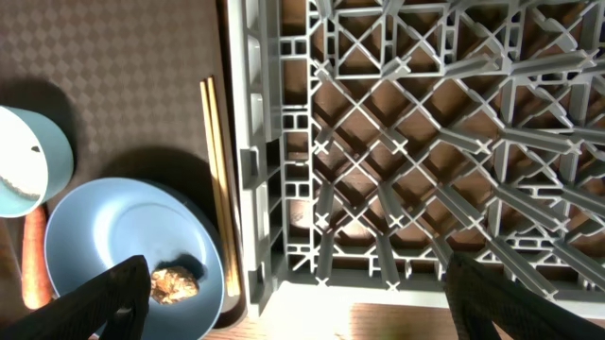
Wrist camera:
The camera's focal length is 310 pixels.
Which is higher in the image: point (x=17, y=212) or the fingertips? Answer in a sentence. Point (x=17, y=212) is higher in the image.
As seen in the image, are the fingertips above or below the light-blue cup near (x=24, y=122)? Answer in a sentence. In the image, the fingertips are below the light-blue cup near (x=24, y=122).
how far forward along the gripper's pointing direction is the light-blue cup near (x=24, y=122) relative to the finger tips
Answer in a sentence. To be level with the light-blue cup near (x=24, y=122), the gripper must still advance 0.215 meters.
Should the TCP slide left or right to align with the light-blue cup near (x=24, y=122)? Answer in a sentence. Relative to the gripper, the light-blue cup near (x=24, y=122) is on the left.
